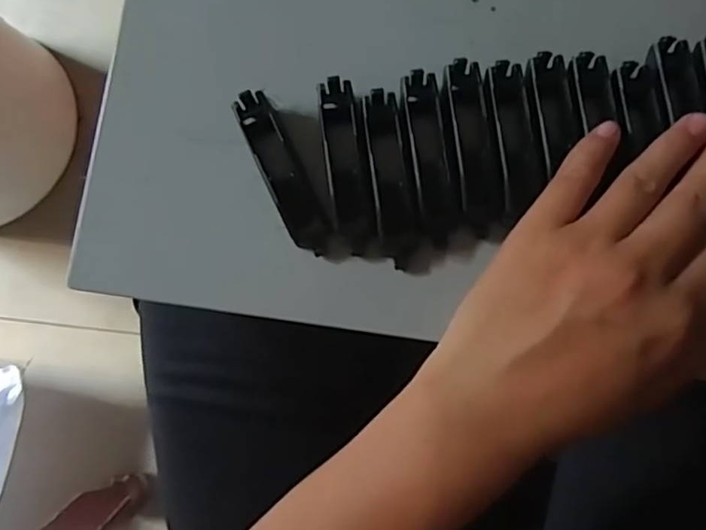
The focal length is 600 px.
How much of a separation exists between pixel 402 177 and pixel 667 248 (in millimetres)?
103

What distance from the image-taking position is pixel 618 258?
0.683 ft

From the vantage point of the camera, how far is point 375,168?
246mm

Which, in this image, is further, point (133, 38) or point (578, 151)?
point (133, 38)

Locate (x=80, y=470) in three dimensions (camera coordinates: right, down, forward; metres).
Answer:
(-0.403, 0.297, 0.958)

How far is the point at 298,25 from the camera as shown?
0.889ft

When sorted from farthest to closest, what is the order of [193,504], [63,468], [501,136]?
[63,468], [193,504], [501,136]

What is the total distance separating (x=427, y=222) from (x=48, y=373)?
2.571ft

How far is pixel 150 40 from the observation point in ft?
0.886

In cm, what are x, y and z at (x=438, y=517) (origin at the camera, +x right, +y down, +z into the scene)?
(3.3, 9.3, 24.1)

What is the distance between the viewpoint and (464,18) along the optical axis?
0.259m

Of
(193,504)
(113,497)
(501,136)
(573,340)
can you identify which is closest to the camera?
(573,340)

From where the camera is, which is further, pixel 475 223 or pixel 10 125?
pixel 10 125

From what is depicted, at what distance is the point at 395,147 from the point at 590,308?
0.098 meters

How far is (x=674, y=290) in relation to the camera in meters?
0.209

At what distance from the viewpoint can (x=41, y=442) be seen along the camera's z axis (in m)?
0.894

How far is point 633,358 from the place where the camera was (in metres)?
0.214

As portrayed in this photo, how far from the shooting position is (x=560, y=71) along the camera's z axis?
24.7 centimetres

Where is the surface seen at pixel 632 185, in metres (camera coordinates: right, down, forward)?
(0.107, -0.031, 0.221)

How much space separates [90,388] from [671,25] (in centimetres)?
90.7

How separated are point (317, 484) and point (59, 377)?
2.426 ft

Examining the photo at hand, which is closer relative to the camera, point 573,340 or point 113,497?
point 573,340

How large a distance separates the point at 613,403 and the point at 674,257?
58 mm
